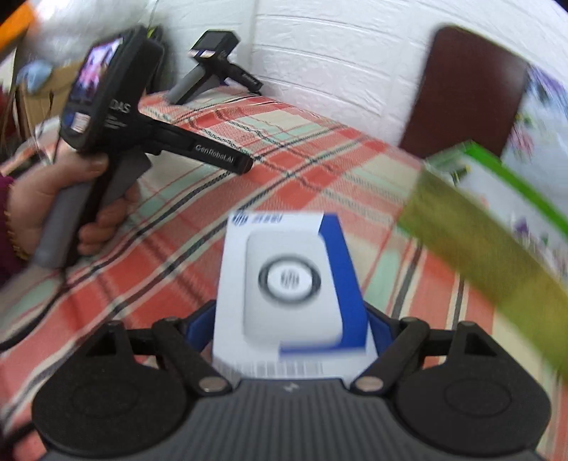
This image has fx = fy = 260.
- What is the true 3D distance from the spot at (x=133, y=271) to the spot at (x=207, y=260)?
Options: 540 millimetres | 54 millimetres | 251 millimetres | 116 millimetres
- 54 millimetres
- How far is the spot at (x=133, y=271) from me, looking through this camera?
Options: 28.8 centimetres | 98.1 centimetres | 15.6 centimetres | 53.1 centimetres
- 15.6 centimetres
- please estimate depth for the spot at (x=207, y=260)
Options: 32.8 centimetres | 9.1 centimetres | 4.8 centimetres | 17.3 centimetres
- 17.3 centimetres
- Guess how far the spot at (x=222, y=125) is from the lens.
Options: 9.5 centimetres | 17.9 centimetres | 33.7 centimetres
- 33.7 centimetres
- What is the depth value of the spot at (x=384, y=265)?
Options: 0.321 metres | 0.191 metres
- 0.191 metres
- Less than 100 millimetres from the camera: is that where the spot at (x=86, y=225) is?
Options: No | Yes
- No
